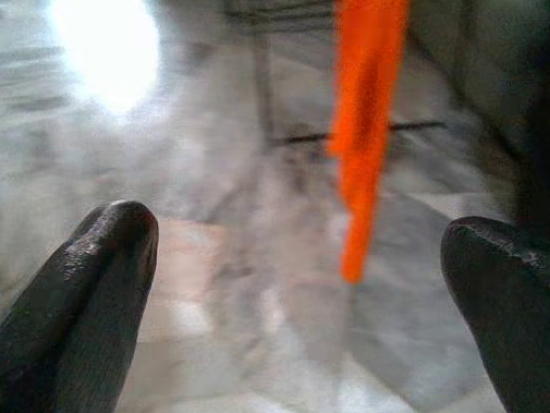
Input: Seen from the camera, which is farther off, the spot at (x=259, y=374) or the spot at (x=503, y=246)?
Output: The spot at (x=259, y=374) is more distant.
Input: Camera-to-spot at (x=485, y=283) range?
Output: Estimated at 8.4 cm.
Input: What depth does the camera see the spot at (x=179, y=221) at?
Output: The camera is 104.8 cm from the spot at (x=179, y=221).
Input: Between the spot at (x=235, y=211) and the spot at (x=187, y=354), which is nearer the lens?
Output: The spot at (x=187, y=354), by the look of it.
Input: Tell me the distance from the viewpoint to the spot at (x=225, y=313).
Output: 89.2 cm, roughly.
